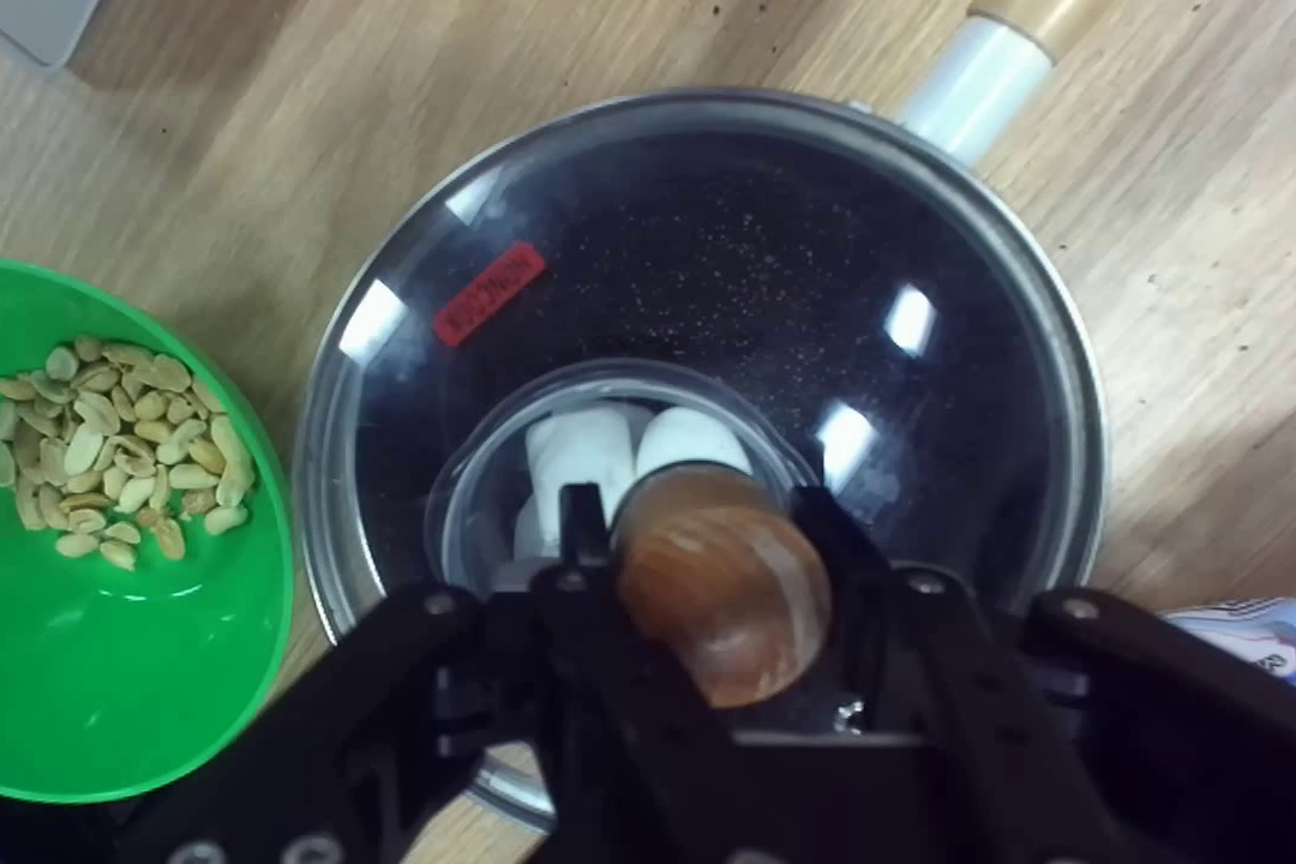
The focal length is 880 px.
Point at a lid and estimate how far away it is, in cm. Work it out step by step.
Position in the image: (727, 235)
Endpoints: (313, 373), (1083, 339)
Span in pixels = sqrt((1083 - 313)**2 + (373 - 339)**2) = 771 px
True span ~ 15.5 cm
Distance = focal length * true span / span in pixels = 880 * 15.5 / 771 = 17.7 cm
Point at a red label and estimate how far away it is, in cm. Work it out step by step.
Position in the image: (520, 265)
Endpoints: (439, 335), (536, 251)
Span in pixels = sqrt((536 - 439)**2 + (335 - 251)**2) = 128 px
True span ~ 2.8 cm
Distance = focal length * true span / span in pixels = 880 * 2.8 / 128 = 19.2 cm
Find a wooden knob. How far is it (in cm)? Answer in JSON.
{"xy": [721, 577], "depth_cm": 13.2}
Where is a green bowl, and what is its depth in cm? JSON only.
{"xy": [49, 673], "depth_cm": 27.5}
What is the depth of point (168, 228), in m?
0.273
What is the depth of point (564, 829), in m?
0.085
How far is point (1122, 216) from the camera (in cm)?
24.8
